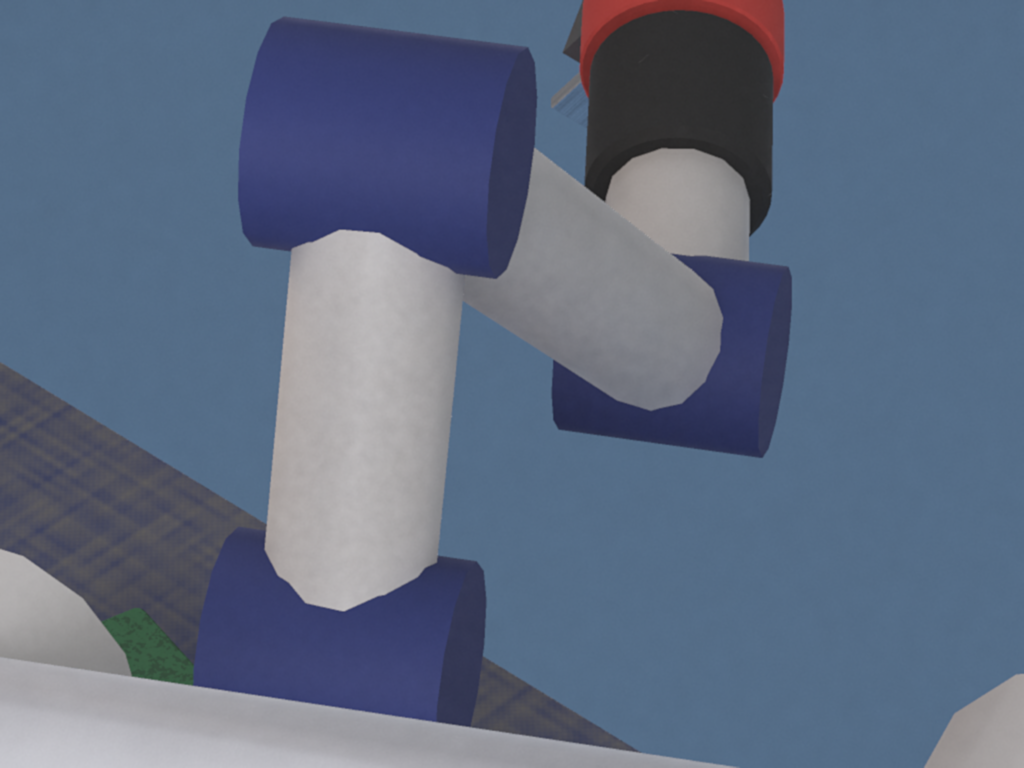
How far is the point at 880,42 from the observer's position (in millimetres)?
3474

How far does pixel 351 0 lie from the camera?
351.8 cm

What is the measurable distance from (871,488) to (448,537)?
280 mm

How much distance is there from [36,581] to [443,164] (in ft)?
0.633

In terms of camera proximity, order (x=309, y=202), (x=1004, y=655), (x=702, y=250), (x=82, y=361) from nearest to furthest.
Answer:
1. (x=309, y=202)
2. (x=702, y=250)
3. (x=1004, y=655)
4. (x=82, y=361)

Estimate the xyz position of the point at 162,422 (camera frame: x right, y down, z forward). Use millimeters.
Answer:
(-232, 26, 3116)

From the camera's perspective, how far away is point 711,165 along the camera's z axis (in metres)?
1.575

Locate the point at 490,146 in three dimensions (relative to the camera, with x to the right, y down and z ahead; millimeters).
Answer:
(-6, -63, 1242)

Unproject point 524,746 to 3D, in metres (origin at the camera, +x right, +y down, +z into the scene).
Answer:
(0.002, 0.071, 0.926)

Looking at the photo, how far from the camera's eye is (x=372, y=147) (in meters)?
1.247

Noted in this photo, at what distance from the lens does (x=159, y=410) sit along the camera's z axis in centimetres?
312.6

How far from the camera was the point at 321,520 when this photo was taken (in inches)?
50.27

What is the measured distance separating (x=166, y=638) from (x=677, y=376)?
0.641 feet

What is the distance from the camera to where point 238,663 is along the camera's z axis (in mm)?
1281

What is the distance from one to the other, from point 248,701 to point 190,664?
538mm

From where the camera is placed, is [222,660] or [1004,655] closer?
[222,660]

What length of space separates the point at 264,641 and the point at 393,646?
0.036 m

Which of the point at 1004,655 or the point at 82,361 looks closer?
the point at 1004,655

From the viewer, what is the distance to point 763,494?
10.031 feet

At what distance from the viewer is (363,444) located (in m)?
1.271

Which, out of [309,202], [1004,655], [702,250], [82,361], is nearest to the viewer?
[309,202]

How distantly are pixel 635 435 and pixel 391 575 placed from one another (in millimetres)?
271
